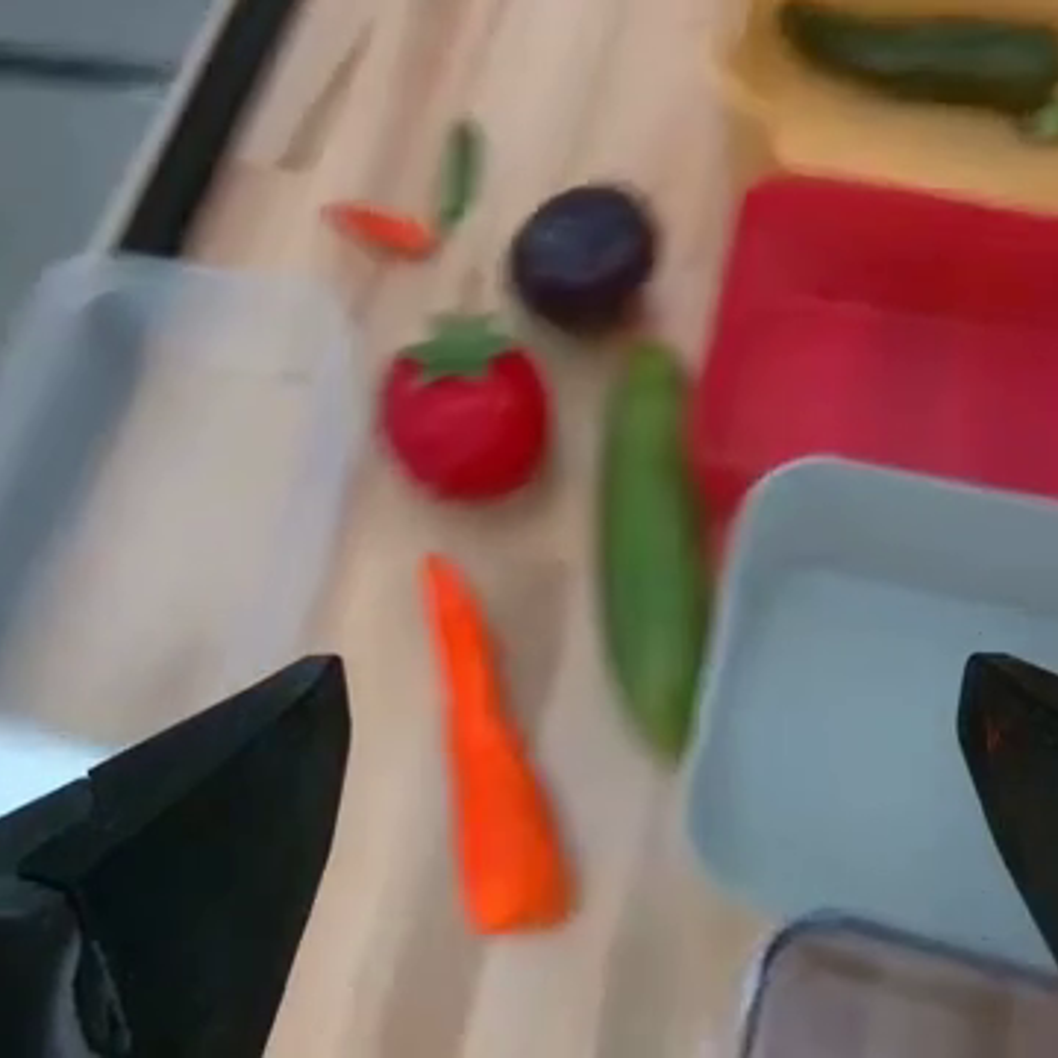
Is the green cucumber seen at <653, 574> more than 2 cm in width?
yes
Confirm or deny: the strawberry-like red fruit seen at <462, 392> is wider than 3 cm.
yes
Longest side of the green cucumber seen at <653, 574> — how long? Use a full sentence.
The true length of the green cucumber seen at <653, 574>, not its pixel size, is 15.8 cm.
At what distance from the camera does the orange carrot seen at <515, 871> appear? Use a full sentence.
The orange carrot seen at <515, 871> sits 30.7 cm from the camera.
